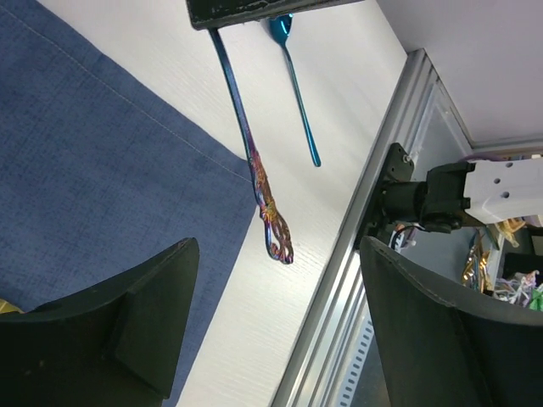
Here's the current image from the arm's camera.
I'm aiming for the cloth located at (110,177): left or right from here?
For the cloth located at (110,177), it's left.
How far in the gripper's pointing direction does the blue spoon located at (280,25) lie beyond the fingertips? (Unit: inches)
12.6 inches forward.
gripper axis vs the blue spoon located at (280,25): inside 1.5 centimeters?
no
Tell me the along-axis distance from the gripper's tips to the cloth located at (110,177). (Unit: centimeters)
10.9 centimeters or so.
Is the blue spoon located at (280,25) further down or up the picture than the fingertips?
In the picture, the blue spoon located at (280,25) appears further up.
